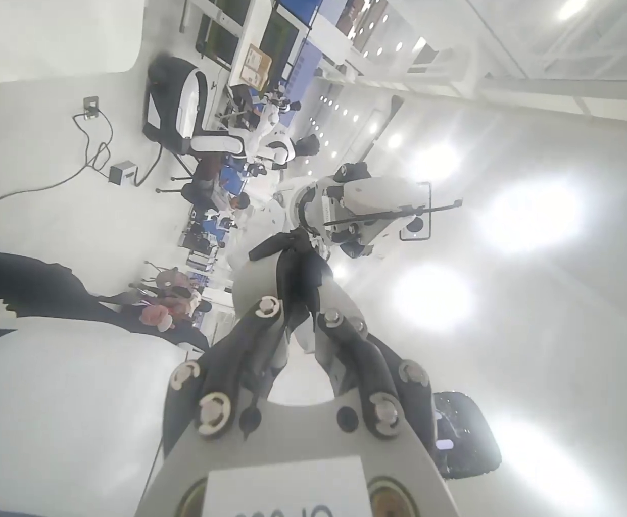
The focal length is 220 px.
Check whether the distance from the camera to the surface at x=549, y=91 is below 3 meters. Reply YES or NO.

NO

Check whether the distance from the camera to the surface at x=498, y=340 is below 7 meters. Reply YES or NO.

YES

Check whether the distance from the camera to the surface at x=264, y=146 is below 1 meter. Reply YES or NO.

NO

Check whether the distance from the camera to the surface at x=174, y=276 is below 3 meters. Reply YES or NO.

NO

